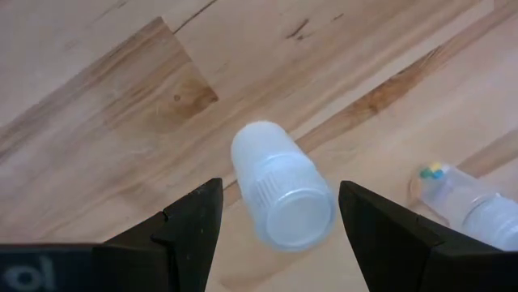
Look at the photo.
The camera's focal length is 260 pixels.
Please check if the cap located at (286, 194)'s width goes beyond 1.3 centimeters. True or false?
true
Does the cap located at (286, 194) or the white bottle located at (479, 212) sit farther from the camera?
the white bottle
